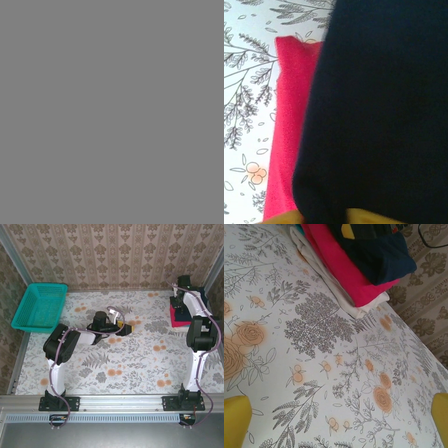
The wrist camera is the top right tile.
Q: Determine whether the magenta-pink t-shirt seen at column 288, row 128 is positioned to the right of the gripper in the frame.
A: No
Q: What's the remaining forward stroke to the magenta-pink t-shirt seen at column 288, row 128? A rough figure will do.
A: 5 cm
